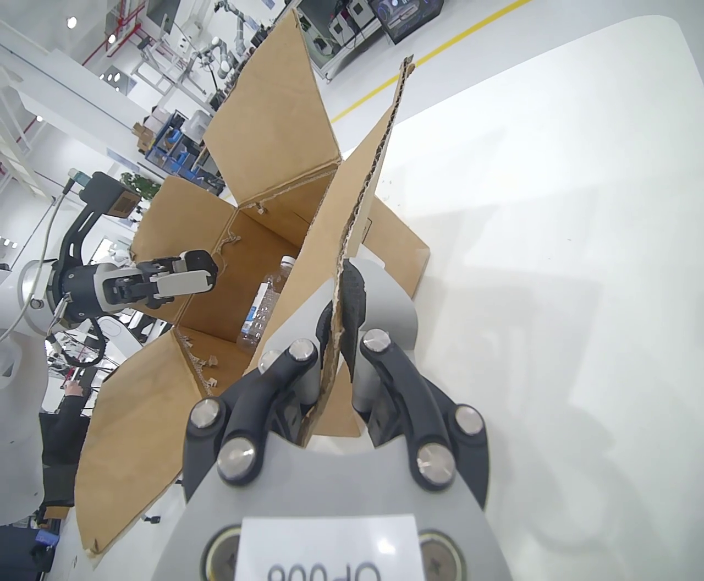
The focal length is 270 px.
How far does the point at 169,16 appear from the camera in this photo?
15.285ft

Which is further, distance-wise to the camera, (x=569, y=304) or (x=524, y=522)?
(x=569, y=304)

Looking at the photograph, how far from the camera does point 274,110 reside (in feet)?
0.875

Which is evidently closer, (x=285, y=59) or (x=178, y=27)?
(x=285, y=59)

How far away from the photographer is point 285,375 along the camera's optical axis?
0.077 metres

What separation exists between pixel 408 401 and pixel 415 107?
1.981 m

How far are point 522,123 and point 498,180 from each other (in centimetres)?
8.4

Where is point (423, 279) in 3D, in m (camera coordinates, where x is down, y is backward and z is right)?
(0.002, -0.313, 0.094)

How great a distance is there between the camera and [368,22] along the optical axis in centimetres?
255.3

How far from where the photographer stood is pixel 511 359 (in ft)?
0.697

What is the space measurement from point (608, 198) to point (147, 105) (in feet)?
23.418

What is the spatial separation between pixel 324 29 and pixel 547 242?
3822 millimetres

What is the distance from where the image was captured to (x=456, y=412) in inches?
2.70

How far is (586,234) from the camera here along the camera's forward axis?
210mm

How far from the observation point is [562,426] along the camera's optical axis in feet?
0.560

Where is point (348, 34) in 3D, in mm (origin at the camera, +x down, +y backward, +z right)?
(-2636, -2721, 52)

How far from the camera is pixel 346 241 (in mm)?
130

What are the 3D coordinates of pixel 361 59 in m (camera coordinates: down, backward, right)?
(-2.405, -2.805, 0.191)

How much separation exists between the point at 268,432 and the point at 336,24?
3.810m

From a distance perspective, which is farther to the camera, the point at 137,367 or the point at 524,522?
the point at 137,367

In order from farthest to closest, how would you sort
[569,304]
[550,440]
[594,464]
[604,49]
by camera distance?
1. [604,49]
2. [569,304]
3. [550,440]
4. [594,464]

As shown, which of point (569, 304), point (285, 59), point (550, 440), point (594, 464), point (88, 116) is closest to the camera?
point (594, 464)

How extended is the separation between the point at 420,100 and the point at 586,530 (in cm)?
200.3
